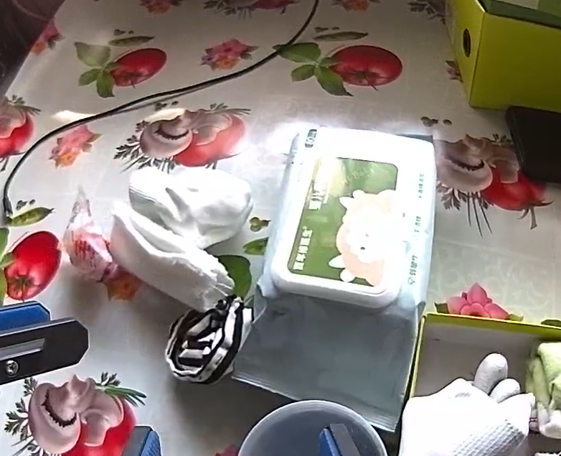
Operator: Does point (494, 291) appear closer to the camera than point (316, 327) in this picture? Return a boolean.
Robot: false
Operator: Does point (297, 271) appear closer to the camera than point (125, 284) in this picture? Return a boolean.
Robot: true
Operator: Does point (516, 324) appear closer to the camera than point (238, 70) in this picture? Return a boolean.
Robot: true
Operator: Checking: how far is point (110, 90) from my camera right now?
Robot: approximately 45.0 centimeters
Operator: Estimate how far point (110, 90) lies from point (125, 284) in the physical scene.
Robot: approximately 25.1 centimeters
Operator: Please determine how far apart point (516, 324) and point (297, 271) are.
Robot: approximately 12.7 centimeters
